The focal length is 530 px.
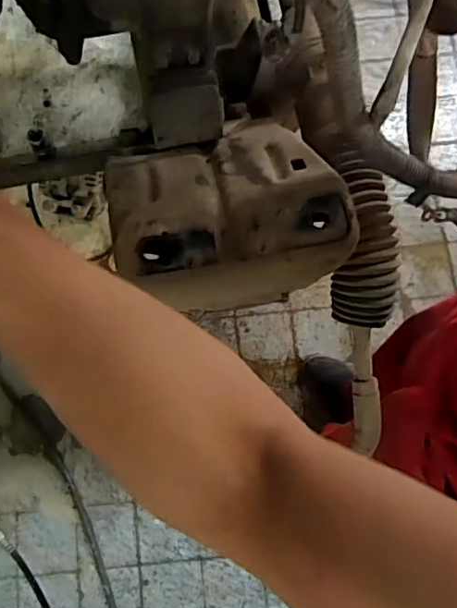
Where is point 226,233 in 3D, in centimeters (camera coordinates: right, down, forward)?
(-0.3, -5.0, 39.0)

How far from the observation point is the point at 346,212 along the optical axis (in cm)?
39.3

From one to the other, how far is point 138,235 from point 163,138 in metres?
0.094

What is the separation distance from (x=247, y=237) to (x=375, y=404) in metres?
0.220

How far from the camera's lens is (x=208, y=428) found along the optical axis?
25.5 cm

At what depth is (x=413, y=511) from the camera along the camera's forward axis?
200 millimetres

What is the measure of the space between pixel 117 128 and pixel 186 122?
253 mm

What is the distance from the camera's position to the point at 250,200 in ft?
1.303

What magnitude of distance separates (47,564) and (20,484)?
0.215m

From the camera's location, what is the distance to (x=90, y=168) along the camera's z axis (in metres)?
0.641

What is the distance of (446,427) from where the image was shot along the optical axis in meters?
0.469

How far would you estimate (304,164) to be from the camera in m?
0.417

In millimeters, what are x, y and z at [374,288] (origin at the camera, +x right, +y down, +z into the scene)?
(122, -11, 452)

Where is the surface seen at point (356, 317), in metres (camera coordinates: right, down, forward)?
(0.111, 0.014, 0.464)

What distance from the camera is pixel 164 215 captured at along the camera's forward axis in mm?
392

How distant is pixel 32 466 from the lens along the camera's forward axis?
1.381m

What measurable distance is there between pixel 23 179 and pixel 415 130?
43.4 centimetres
